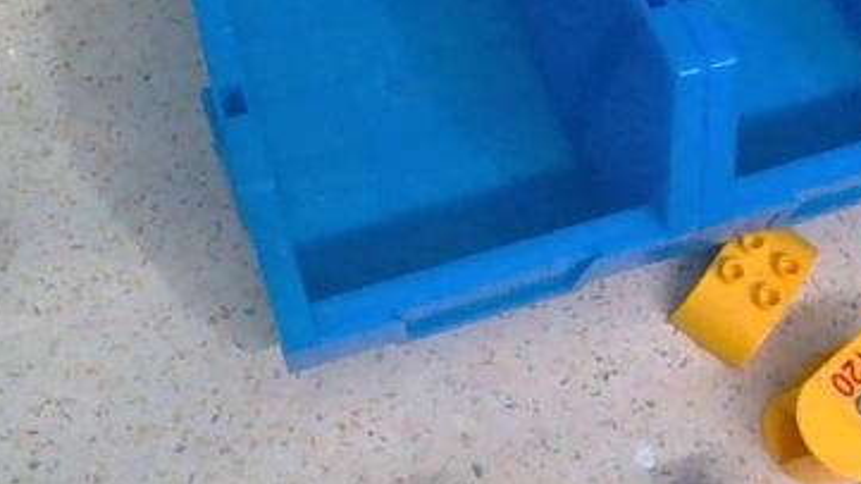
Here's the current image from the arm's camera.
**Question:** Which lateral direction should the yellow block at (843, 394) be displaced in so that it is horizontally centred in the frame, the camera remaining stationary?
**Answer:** left

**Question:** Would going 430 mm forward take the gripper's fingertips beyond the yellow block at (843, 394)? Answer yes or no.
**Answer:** Yes

